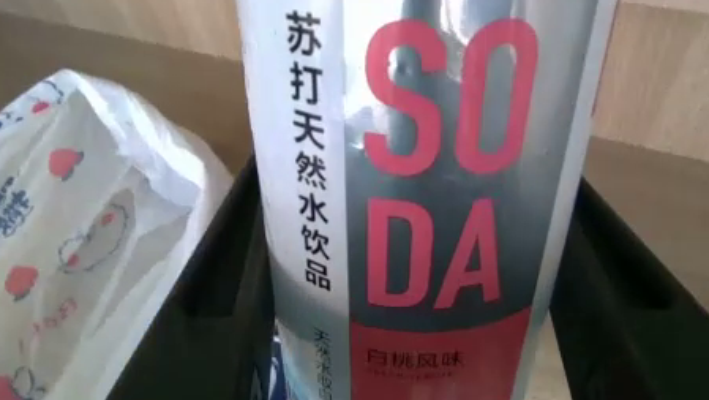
(1) Could you estimate how far the spot at pixel (8, 182) is from the camera in millimeters? Roughly is fine.
Solution: 402 mm
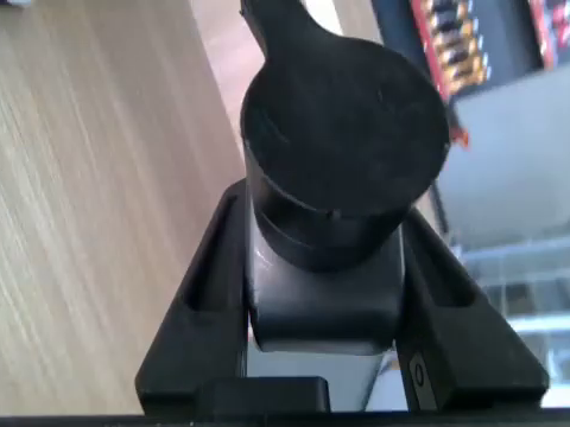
(2) Could you estimate how far the spot at pixel (40, 148) is from the camera in millimeters? Roughly is fine.
Solution: 373 mm
